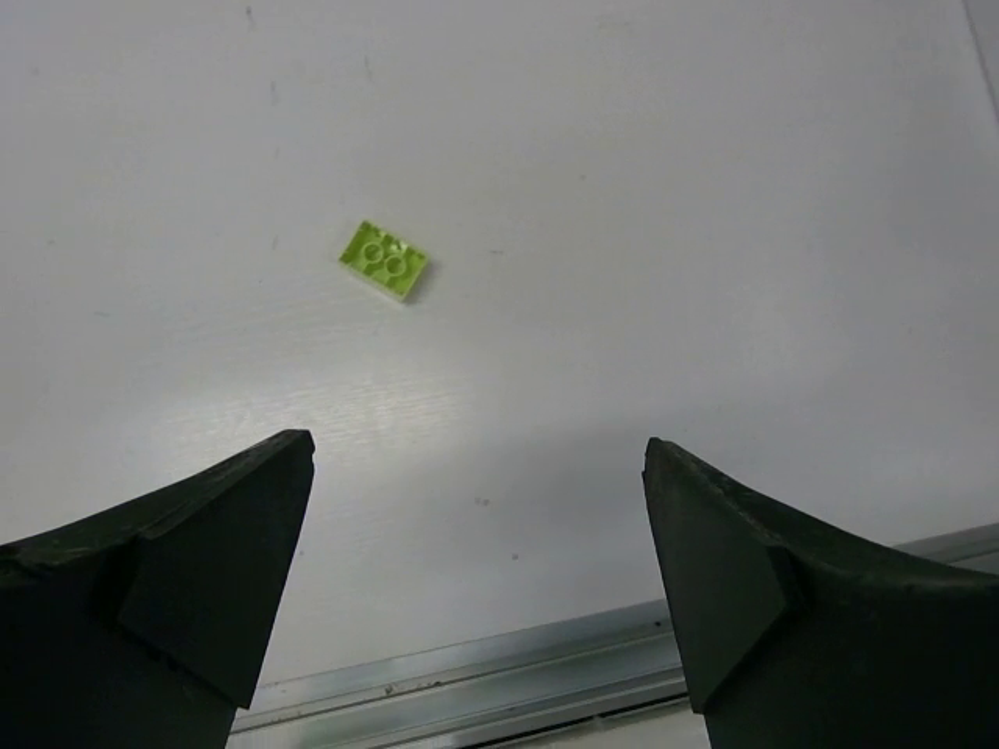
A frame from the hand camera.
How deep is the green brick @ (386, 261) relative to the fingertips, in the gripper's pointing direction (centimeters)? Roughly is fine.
21 centimeters

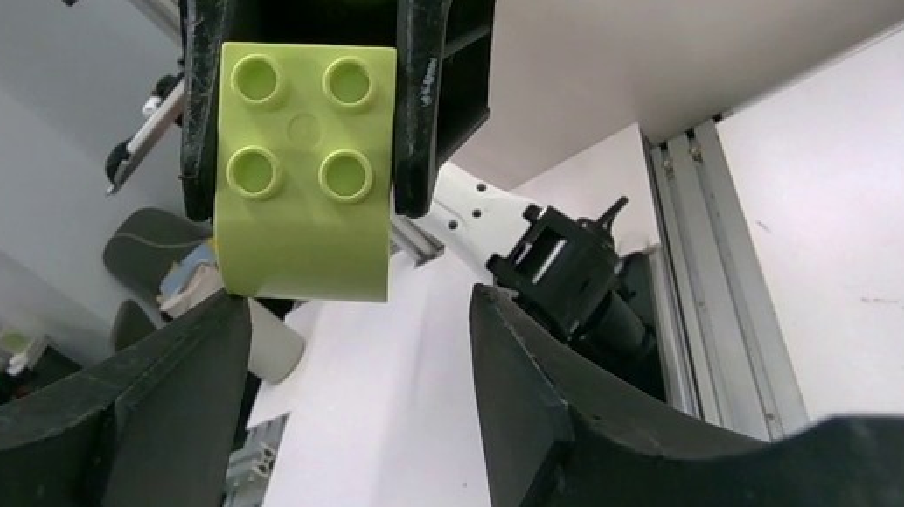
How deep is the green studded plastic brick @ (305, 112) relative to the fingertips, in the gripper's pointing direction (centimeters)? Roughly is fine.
1 centimeter

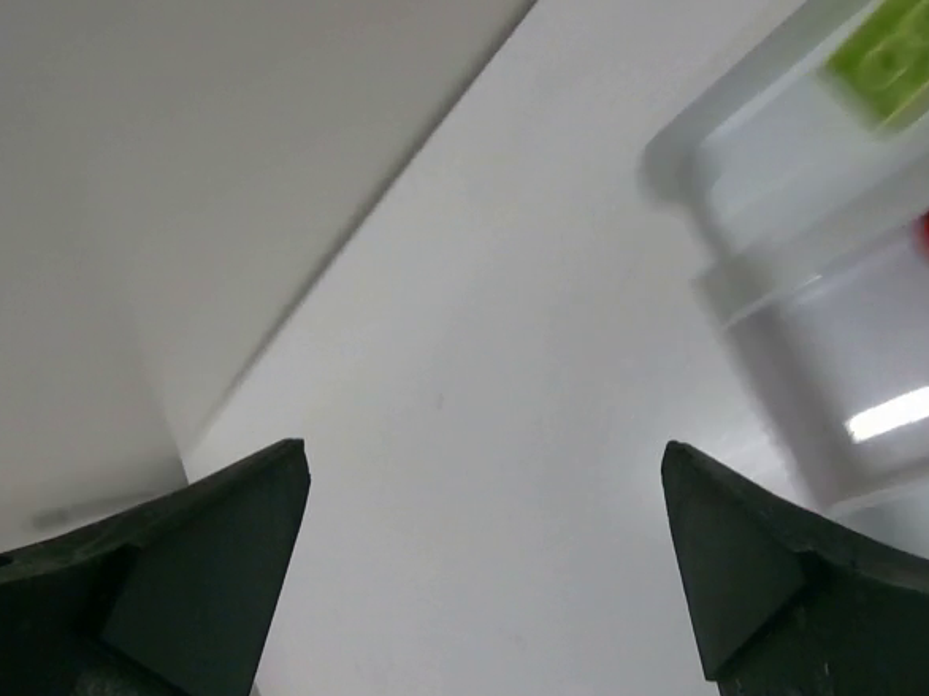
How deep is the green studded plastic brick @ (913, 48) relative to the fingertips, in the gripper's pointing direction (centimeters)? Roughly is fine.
12 centimeters

